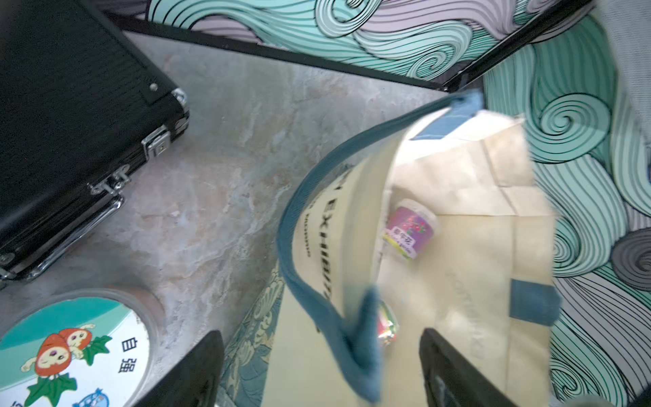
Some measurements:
how far to the bag at column 468, row 285 from the fingertips Answer: It measures 0.257 metres.
What is the lateral distance, with direction, from the gripper tips to the black hard case at column 71, row 123? Answer: Best guess: 0.196 metres to the left.
How far forward is the black hard case at column 71, row 123, measured from the fingertips along where the gripper points? Answer: Roughly 0.125 metres ahead of the tips.
vertical gripper-frame offset to the black hard case at column 71, row 123? Answer: Around 0.063 metres up, I think.
